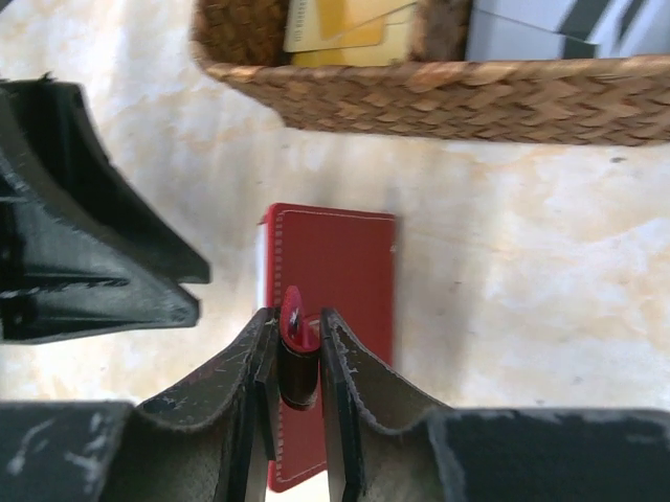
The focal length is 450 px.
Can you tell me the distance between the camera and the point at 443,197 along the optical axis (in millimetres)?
217

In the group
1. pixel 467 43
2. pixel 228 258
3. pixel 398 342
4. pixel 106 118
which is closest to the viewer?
pixel 467 43

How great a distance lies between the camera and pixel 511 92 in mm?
148

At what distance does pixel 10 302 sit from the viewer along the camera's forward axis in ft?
0.590

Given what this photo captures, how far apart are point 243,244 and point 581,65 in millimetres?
189

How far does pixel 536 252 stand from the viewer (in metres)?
0.199

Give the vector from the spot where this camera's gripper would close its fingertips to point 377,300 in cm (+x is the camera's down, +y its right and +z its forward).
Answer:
(0.1, 3.2, 6.2)

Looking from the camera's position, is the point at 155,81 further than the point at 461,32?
Yes

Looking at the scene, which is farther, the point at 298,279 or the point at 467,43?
the point at 467,43

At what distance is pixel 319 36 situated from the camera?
227 millimetres

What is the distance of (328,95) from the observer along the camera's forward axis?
0.587 ft

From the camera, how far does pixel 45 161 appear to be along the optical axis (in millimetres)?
207

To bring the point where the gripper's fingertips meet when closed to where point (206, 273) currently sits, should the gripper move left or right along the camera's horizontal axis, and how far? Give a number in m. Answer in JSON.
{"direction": "left", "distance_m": 0.058}

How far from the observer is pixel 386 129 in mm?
209

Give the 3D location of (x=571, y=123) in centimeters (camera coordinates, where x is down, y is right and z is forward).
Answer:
(-4.5, 8.4, 16.6)

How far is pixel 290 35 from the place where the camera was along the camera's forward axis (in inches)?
9.24

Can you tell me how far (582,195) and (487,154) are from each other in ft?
0.141

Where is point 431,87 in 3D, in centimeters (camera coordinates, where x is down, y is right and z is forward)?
(-5.3, 3.1, 14.8)

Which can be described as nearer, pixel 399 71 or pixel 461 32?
pixel 399 71

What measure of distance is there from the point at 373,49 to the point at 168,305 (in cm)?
15.3

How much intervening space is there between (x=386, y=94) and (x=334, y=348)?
3.97 inches

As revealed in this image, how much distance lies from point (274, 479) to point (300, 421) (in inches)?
0.84

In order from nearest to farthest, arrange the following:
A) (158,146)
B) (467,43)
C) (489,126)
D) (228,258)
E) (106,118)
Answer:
(489,126) < (467,43) < (228,258) < (158,146) < (106,118)

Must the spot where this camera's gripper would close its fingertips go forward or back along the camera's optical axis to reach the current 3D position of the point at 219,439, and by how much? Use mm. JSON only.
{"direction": "back", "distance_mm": 92}

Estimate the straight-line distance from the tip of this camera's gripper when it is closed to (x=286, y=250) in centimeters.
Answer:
2.5

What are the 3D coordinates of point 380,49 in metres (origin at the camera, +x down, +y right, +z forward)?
(-0.095, 0.021, 0.214)

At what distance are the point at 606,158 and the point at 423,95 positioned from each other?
8.8 cm
